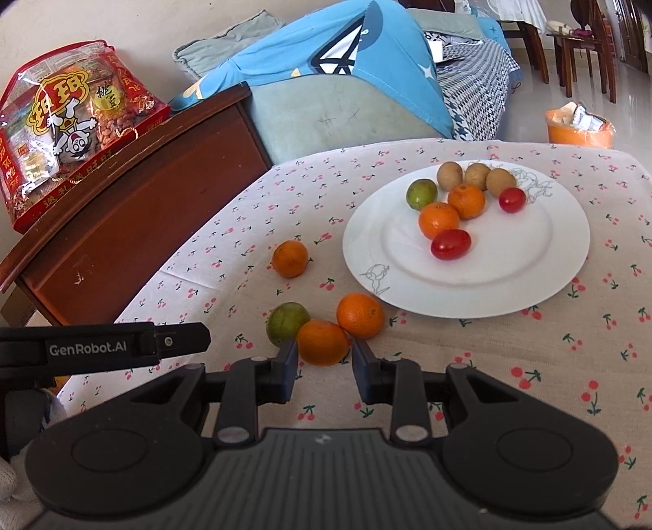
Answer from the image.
Tell me if the surface at column 124, row 194 is beyond 520 mm from the camera. Answer yes or no. Answer: no
Is the surface at column 469, row 425 at less than 20 mm from the camera? Answer yes or no. Answer: no
does the camera sit more than 410 mm from the surface at column 324, row 284
Answer yes or no. Answer: no
